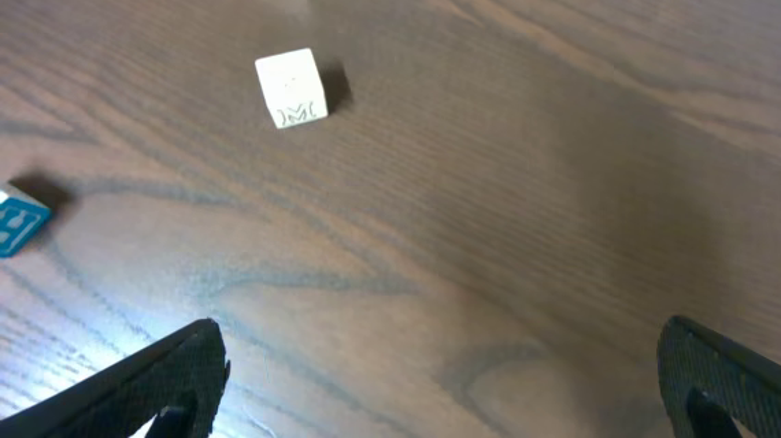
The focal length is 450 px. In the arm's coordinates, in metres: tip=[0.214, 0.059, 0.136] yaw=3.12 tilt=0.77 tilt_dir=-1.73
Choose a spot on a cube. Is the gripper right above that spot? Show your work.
Cube: pixel (25, 212)
Where the gripper would land: (396, 348)
Error right in the image ≈ -0.183 m
Error up in the image ≈ 0.059 m
Image right, in the arm's axes = (cos(yaw), sin(yaw)) = (cos(3.12), sin(3.12)) = (-1.000, 0.022)
Image up, in the arm's axes = (-sin(yaw), cos(yaw)) = (-0.022, -1.000)
Move = error right × image right + error up × image up = -0.183 × (-1.000, 0.022) + 0.059 × (-0.022, -1.000) = (0.182, -0.063) m
New position = tip + move = (0.214, 0.059) + (0.182, -0.063) = (0.396, -0.004) m
Distance to move = √(0.182² + (-0.063)²) = 0.193 m
Lined up (within 0.02 m)? 0.193 ≥ 0.02, so no
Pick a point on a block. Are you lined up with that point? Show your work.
Block: pixel (288, 73)
Where the gripper would land: (396, 348)
Error right in the image ≈ -0.066 m
Error up in the image ≈ 0.139 m
Image right, in the arm's axes = (cos(yaw), sin(yaw)) = (cos(3.12), sin(3.12)) = (-1.000, 0.022)
Image up, in the arm's axes = (-sin(yaw), cos(yaw)) = (-0.022, -1.000)
Move = error right × image right + error up × image up = -0.066 × (-1.000, 0.022) + 0.139 × (-0.022, -1.000) = (0.063, -0.140) m
New position = tip + move = (0.214, 0.059) + (0.063, -0.140) = (0.277, -0.081) m
Distance to move = √(0.063² + (-0.140)²) = 0.154 m
Lined up (within 0.02 m)? 0.154 ≥ 0.02, so no
